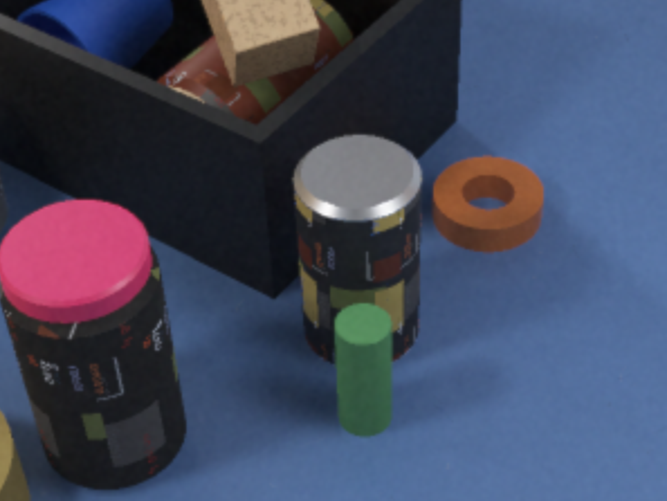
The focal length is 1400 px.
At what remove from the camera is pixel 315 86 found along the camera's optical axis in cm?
78.3

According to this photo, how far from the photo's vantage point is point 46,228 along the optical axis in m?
0.671

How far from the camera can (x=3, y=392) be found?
787mm

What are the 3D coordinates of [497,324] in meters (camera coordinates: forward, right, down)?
(0.813, 0.094, 0.043)

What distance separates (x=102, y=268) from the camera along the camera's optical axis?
64.9 cm

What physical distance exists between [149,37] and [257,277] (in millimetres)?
227

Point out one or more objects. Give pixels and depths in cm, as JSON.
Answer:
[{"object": "cylinder", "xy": [362, 369], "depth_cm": 71.7}]

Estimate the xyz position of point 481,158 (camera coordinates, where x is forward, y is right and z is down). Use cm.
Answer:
(88.9, 9.2, -5.7)

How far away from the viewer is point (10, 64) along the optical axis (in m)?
0.855

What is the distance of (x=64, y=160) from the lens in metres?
0.885

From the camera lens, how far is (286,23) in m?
0.809

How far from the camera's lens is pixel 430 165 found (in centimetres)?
91.6
